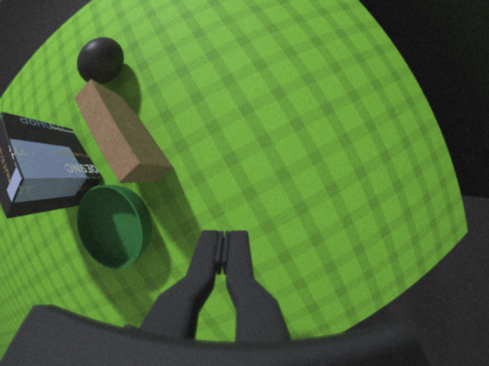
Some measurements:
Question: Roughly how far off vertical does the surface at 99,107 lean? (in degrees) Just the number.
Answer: 89

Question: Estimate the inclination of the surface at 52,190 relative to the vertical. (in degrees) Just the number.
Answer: 0

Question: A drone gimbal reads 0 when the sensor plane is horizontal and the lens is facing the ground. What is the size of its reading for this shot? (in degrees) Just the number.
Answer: 3

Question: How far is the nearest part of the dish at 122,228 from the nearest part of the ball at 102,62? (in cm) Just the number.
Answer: 11

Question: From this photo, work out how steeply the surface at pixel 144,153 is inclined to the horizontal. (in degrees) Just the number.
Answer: 90

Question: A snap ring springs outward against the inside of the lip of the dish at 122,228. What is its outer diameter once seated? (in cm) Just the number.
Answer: 8

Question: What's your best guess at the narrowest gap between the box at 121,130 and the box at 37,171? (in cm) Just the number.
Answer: 5

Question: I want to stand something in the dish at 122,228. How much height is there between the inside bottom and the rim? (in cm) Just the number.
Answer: 2

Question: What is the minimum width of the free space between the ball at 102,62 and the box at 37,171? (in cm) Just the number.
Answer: 6

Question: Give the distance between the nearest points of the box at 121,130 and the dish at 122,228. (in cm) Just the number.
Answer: 2

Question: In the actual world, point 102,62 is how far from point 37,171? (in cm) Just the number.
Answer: 12

